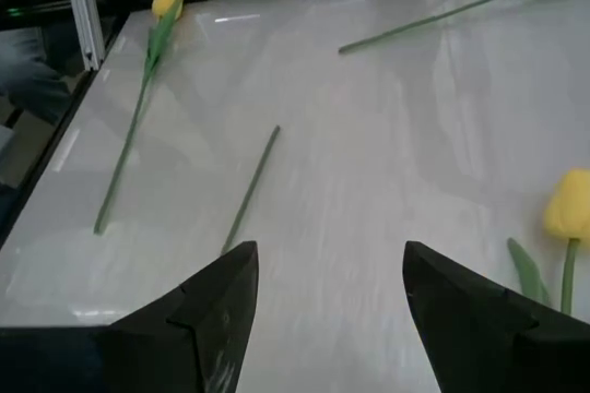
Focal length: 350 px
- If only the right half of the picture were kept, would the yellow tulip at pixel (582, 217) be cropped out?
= no
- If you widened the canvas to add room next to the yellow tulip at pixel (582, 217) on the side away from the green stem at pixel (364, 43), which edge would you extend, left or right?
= right
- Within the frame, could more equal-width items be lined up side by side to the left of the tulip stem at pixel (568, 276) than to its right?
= yes
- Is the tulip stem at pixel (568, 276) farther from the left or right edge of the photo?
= left
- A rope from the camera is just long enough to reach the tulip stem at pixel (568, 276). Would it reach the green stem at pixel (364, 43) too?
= no
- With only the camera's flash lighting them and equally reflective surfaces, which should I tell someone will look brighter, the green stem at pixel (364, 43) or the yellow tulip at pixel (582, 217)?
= the yellow tulip
